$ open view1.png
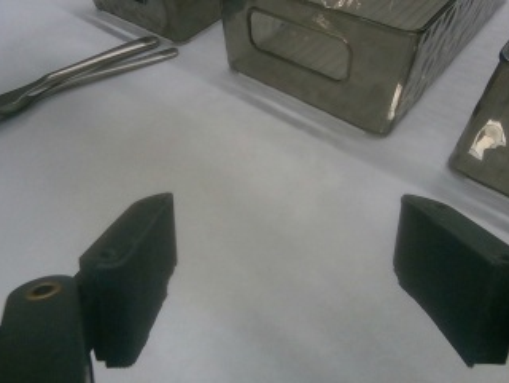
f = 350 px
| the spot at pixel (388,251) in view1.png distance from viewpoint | 0.187 metres. |
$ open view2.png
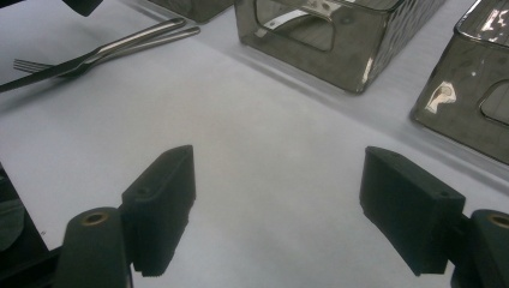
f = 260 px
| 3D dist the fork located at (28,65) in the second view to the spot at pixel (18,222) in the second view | 0.168 metres. |
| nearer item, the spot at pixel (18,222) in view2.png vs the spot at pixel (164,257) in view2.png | The spot at pixel (164,257) in view2.png. |
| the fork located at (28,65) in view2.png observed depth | 0.286 metres. |
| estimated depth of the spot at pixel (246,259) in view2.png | 0.158 metres. |
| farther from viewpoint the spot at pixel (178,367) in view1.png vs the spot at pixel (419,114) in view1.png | The spot at pixel (419,114) in view1.png. |
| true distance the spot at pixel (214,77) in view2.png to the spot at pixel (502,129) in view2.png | 0.228 metres. |
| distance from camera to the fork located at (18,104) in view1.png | 0.277 metres. |
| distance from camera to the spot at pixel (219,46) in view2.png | 0.292 metres. |
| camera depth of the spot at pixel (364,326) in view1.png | 0.165 metres. |
